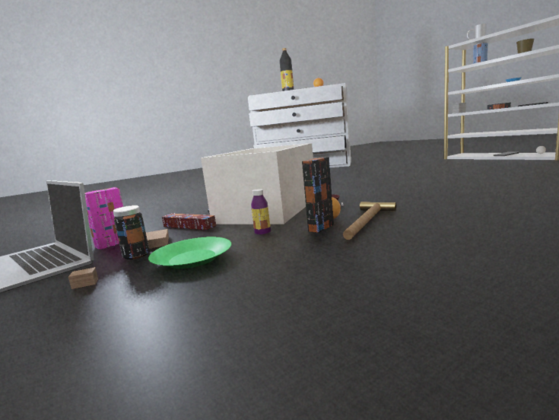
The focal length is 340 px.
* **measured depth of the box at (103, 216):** 99.2 centimetres
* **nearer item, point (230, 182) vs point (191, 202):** Point (230, 182)
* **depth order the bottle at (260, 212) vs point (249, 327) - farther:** The bottle at (260, 212)
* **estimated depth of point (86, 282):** 72.5 centimetres
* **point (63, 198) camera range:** 95.1 centimetres
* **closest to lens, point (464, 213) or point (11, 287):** Point (11, 287)
